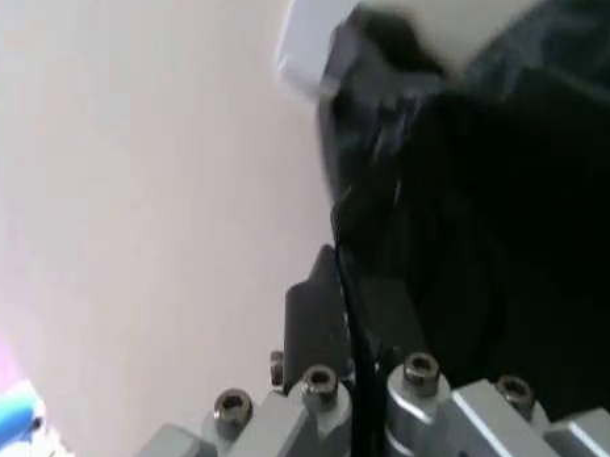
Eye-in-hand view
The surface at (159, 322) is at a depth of 37.0 centimeters.
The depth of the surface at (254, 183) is 26.2 centimeters.
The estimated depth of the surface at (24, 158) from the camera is 44.1 centimeters.
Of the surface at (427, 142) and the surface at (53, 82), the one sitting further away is the surface at (53, 82).
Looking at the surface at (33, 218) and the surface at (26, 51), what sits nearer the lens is the surface at (26, 51).
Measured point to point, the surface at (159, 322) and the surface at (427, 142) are 29.3 centimeters apart.
